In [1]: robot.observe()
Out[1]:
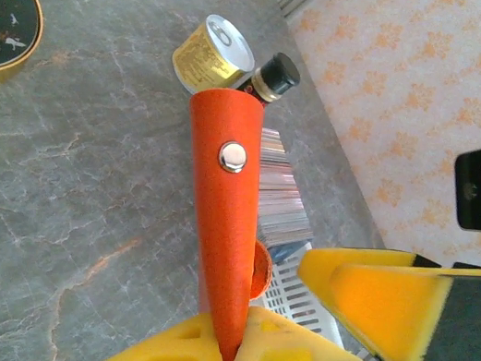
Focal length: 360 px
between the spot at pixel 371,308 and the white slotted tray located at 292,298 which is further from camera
The white slotted tray located at 292,298
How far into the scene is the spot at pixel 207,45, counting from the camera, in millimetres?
About 392 millimetres
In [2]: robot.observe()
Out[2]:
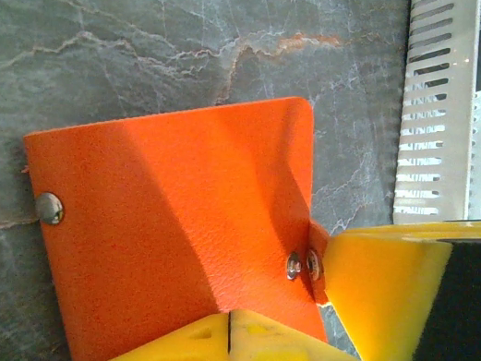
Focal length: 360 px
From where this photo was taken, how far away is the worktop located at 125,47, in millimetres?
About 88 millimetres
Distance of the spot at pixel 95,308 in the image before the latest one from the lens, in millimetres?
About 238 millimetres
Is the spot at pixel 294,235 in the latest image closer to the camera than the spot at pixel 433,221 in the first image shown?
Yep
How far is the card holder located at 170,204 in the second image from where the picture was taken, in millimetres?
About 79 millimetres
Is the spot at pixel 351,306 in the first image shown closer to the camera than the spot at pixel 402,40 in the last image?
Yep
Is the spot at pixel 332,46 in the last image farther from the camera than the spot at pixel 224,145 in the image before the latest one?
Yep
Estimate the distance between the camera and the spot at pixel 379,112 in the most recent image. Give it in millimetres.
About 210 millimetres
